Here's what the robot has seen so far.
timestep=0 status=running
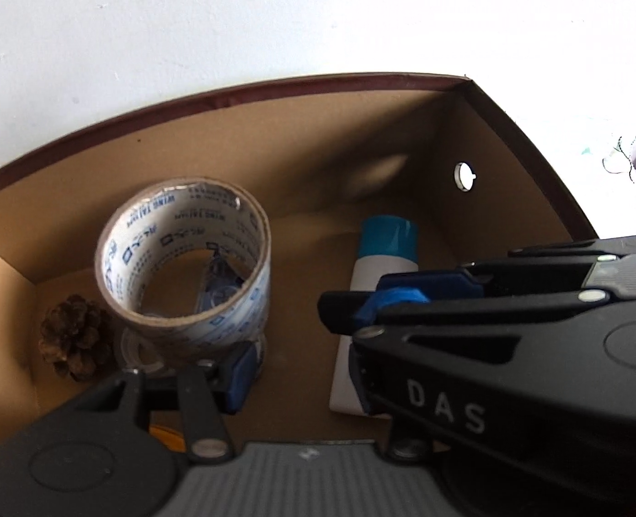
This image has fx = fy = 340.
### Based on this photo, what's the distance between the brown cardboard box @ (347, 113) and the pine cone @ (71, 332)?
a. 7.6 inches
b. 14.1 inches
a.

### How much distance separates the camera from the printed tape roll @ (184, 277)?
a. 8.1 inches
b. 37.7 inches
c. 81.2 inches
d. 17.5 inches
a.

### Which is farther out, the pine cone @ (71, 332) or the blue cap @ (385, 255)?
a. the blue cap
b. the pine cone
a.

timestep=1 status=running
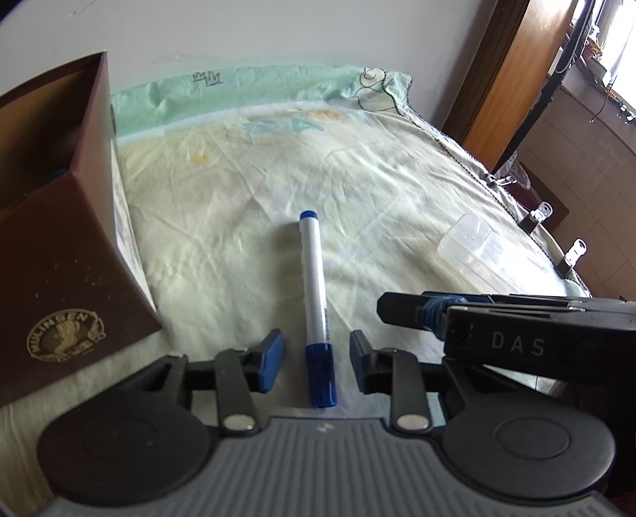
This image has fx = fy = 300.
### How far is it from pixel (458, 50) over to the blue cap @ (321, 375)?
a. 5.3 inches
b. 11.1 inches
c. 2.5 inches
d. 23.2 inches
d.

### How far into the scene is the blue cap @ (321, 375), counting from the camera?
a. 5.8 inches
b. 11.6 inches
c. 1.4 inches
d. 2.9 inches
a.

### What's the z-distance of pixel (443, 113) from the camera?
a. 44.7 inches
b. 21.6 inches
b.

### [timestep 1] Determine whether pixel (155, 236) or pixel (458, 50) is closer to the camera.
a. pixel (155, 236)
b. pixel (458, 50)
a.

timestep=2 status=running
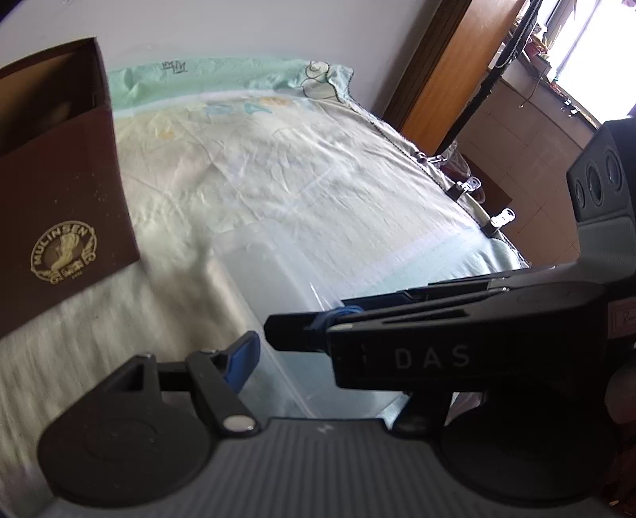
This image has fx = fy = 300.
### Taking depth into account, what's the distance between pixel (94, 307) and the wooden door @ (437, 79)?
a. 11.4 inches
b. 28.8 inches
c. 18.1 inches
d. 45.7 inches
b.

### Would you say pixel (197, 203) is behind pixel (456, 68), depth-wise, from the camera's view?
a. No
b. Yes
a.

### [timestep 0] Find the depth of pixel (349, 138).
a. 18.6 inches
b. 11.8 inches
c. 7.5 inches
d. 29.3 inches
c.

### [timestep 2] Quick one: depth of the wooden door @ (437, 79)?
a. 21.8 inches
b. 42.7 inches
a.

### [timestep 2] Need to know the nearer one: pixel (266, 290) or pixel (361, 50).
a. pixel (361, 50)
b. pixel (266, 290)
b.

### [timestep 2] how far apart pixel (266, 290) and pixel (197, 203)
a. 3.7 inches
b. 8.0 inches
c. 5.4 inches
a.

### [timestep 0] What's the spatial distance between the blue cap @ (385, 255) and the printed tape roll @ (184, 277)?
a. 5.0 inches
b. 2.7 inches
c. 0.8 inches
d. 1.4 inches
a.

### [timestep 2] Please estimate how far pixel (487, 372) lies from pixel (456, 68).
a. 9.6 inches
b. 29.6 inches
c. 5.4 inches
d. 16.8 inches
b.

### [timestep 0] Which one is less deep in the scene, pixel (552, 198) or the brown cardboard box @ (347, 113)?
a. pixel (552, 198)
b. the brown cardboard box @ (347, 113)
a.

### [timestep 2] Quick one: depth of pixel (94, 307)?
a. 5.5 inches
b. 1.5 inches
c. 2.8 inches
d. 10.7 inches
a.

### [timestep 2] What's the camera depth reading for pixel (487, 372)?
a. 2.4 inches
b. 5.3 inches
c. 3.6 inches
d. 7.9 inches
a.

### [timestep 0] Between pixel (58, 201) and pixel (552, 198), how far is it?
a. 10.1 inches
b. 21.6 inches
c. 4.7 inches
a.

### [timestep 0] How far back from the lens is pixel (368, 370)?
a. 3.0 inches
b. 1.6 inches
a.

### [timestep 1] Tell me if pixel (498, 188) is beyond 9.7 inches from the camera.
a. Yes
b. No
a.

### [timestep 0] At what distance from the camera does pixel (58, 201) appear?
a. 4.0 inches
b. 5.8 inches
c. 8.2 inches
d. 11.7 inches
b.

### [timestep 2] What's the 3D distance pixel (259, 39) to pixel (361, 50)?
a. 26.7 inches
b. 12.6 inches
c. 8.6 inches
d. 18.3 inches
c.

